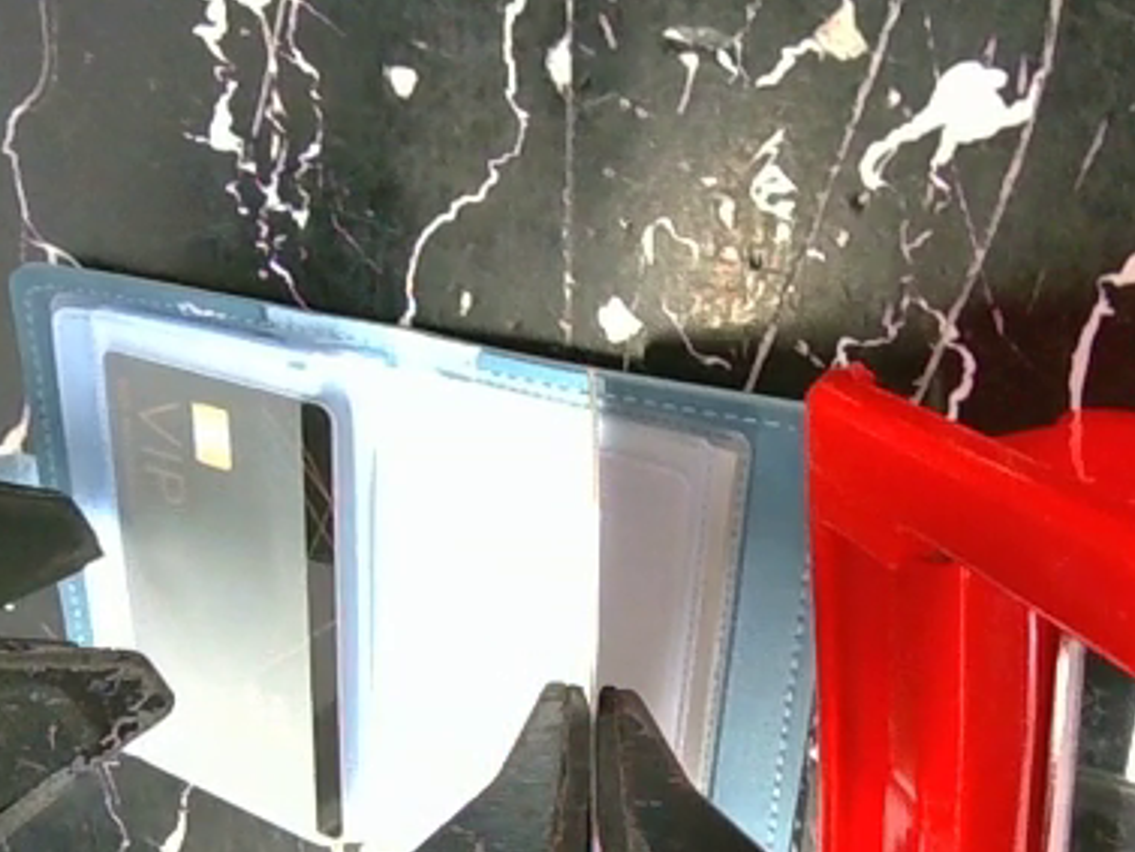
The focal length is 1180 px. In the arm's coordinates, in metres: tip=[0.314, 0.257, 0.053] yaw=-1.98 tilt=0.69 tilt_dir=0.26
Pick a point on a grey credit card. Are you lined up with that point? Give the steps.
Grey credit card: pixel (227, 528)
Spot straight below the gripper: (720, 612)
Gap right in the picture ≈ -0.088 m
Gap up in the picture ≈ 0.005 m
Picture right, in the arm's axes = (cos(yaw), sin(yaw)) = (cos(-1.98), sin(-1.98)) = (-0.398, -0.917)
Picture up, in the arm's axes = (-sin(yaw), cos(yaw)) = (0.917, -0.398)
Move = gap right × picture right + gap up × picture up = -0.088 × (-0.398, -0.917) + 0.005 × (0.917, -0.398) = (0.040, 0.079) m
Goal = tip + move = (0.314, 0.257) + (0.040, 0.079) = (0.354, 0.336) m
Distance to move = √(0.040² + 0.079²) = 0.089 m
Lined up (within 0.02 m)? 0.089 ≥ 0.02, so no
